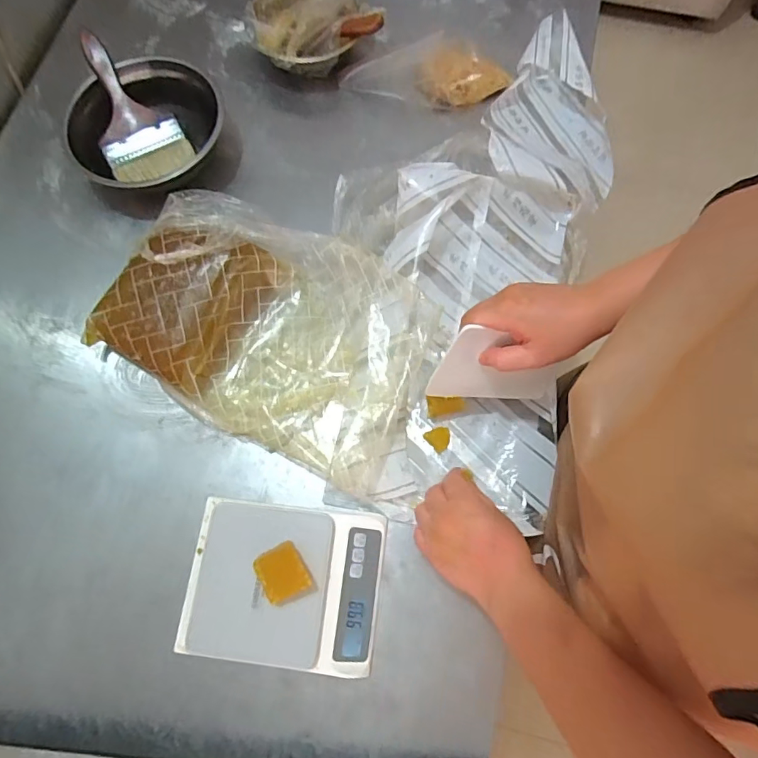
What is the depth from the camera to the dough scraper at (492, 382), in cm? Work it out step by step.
Edge pixels: (431, 375), (556, 378)
True span across the line of sight ≈ 12.5 cm
Apparent span = sqrt((556 - 431)^2 + (378 - 375)^2) = 125 px
Focal length ≈ 490 px
Distance = focal length * true span / apparent span = 490 * 12.5 / 125 = 49.0 cm
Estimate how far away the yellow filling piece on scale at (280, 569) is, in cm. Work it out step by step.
Edge pixels: (269, 549), (296, 599)
True span across the line of sight ≈ 5.4 cm
Apparent span = sqrt((296 - 269)^2 + (599 - 549)^2) = 57 px
Distance = focal length * true span / apparent span = 490 * 5.4 / 57 = 46.4 cm
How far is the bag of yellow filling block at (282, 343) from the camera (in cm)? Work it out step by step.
Edge pixels: (100, 298), (402, 449)
True span across the line of sight ≈ 37.6 cm
Apparent span = sqrt((402 - 100)^2 + (449 - 298)^2) = 338 px
Distance = focal length * true span / apparent span = 490 * 37.6 / 338 = 54.5 cm
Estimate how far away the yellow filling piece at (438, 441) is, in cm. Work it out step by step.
Edge pixels: (423, 436), (450, 436)
True span across the line of sight ≈ 3.0 cm
Apparent span = 450 - 423 = 27 px
Distance = focal length * true span / apparent span = 490 * 3.0 / 27 = 54.4 cm
